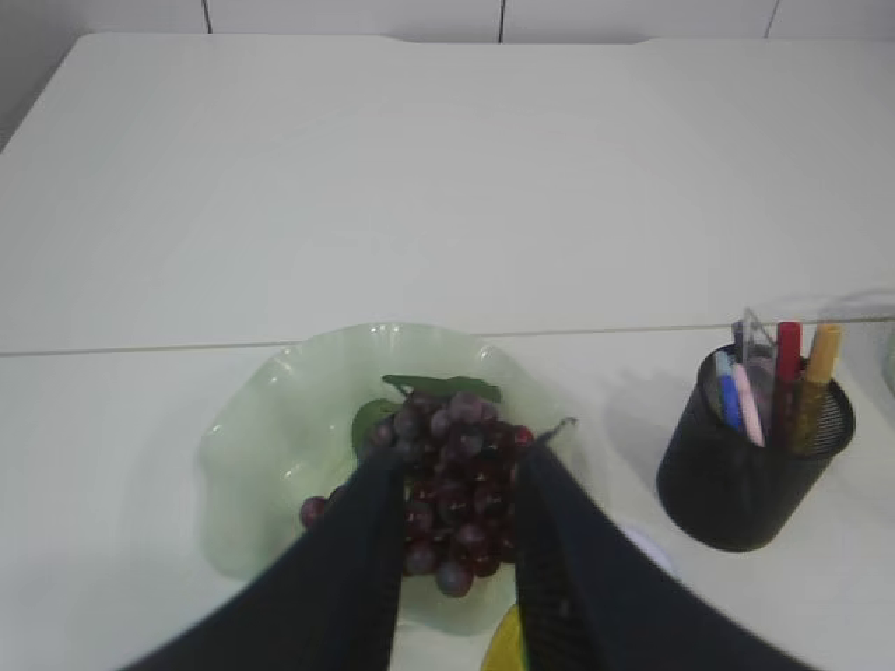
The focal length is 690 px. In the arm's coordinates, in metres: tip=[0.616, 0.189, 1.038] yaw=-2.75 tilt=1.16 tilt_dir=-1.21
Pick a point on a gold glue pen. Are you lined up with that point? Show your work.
Gold glue pen: at (825, 348)
Spot straight below the gripper: below the image
Offset right in the image ≈ 0.212 m
Offset up in the image ≈ 0.192 m
Image right, in the arm's axes = (cos(yaw), sin(yaw)) = (cos(-2.75), sin(-2.75)) = (-0.924, -0.382)
Image up, in the arm's axes = (-sin(yaw), cos(yaw)) = (0.382, -0.924)
Move = offset right × image right + offset up × image up = 0.212 × (-0.924, -0.382) + 0.192 × (0.382, -0.924) = (-0.123, -0.258) m
Goal = tip + move = (0.616, 0.189) + (-0.123, -0.258) = (0.493, -0.069) m
Length of the move = √((-0.123)² + (-0.258)²) = 0.286 m
Lined up (within 0.02 m)? 0.286 ≥ 0.02, so no
